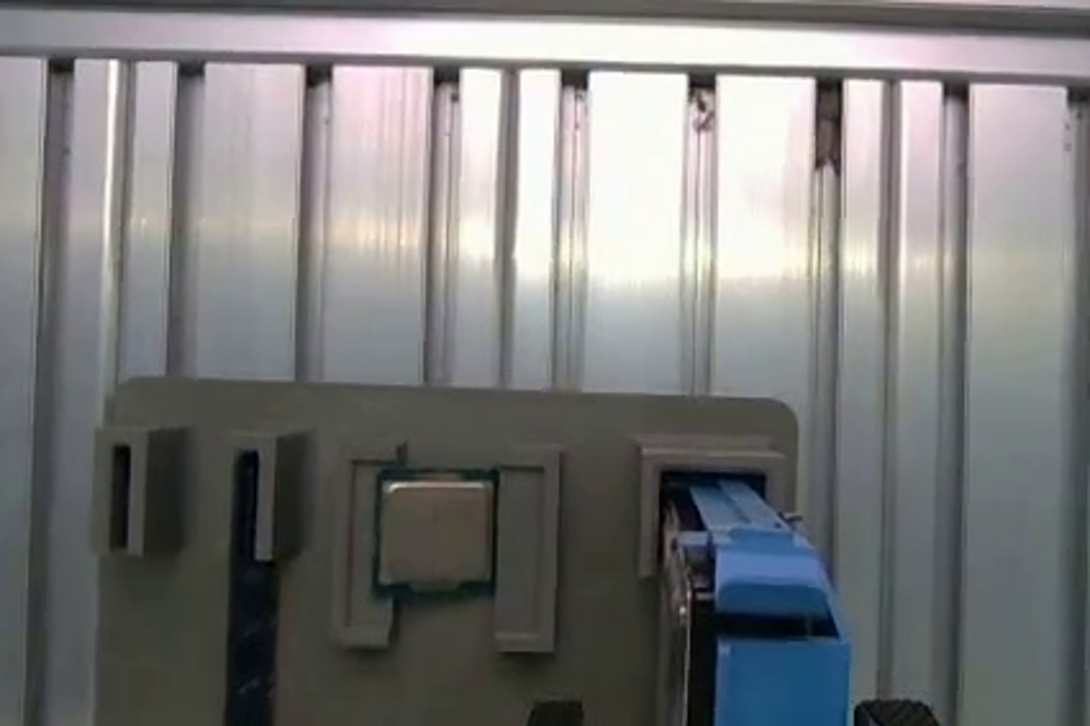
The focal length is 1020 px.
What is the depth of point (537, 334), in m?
0.316
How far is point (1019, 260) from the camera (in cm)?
32.1
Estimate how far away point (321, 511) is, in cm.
30.1
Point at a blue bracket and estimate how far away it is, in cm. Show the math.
Location: (780, 637)
Endpoints: (717, 650), (845, 640)
Size in pixels = sqrt((845 - 717)**2 + (650 - 640)**2) = 128 px
Physical size ~ 2.0 cm
Distance from the camera = focal length * physical size / size in pixels = 1020 * 2.0 / 128 = 15.9 cm
